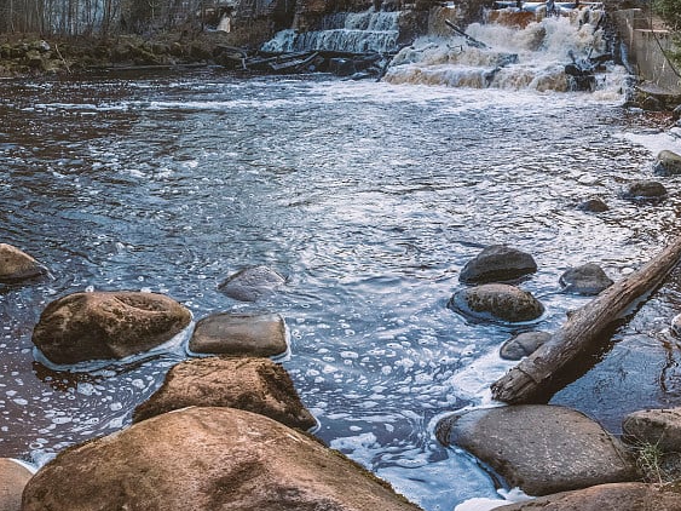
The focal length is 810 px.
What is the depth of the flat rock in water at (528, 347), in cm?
591.4
